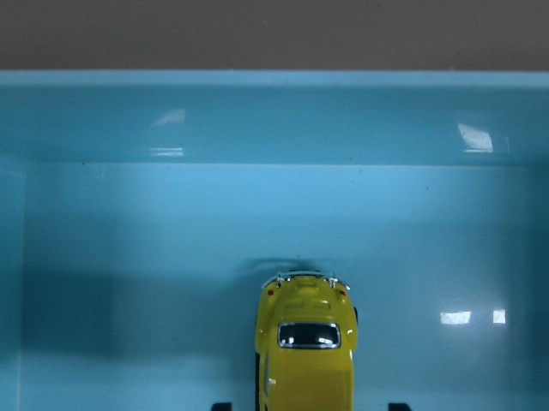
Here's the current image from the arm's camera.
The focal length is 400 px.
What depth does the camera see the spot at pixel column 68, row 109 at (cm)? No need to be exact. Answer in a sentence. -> The estimated depth of the spot at pixel column 68, row 109 from the camera is 13 centimetres.
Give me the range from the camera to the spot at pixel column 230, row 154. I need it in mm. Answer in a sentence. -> In camera coordinates, the spot at pixel column 230, row 154 has a depth of 186 millimetres.
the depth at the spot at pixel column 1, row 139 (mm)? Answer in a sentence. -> The spot at pixel column 1, row 139 is at a depth of 167 millimetres.
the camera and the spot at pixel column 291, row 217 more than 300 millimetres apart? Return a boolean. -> False
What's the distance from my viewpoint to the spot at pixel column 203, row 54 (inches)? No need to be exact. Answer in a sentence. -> In camera coordinates, the spot at pixel column 203, row 54 has a depth of 8 inches.
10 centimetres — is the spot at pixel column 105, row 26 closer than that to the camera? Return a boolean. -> False
